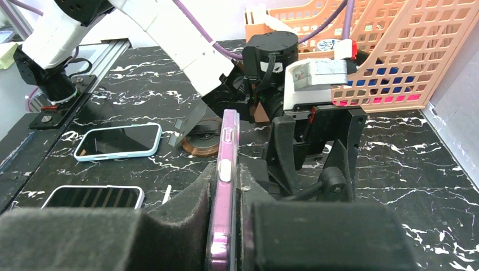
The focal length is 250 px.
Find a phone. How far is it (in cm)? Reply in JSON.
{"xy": [123, 141], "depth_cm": 45.5}
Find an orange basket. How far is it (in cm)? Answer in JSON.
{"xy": [411, 32], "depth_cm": 35.0}
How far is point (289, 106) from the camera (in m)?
0.277
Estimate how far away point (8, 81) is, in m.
0.681
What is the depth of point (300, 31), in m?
0.589
